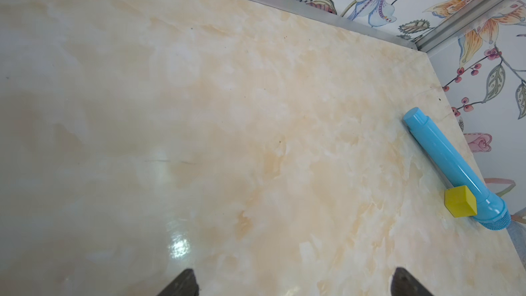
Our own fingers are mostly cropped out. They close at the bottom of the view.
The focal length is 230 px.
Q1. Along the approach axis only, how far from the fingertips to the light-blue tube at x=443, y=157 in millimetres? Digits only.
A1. 230

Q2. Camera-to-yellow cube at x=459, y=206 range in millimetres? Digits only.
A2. 324

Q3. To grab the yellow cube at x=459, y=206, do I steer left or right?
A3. right

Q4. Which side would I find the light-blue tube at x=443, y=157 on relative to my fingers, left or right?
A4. right

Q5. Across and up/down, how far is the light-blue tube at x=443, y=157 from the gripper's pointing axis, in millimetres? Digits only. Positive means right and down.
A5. 218, 64

